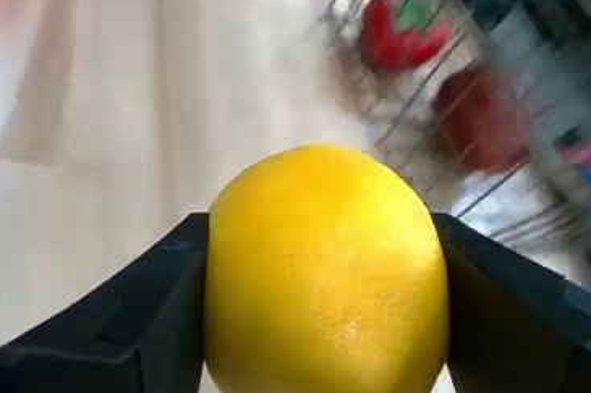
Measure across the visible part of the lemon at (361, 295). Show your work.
Actual size ≈ 4.0 cm
Endpoints: (206, 295), (446, 295)
Size in pixels = 446 - 206 = 240 px
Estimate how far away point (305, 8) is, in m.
0.46
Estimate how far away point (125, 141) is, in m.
0.29
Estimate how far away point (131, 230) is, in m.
0.26
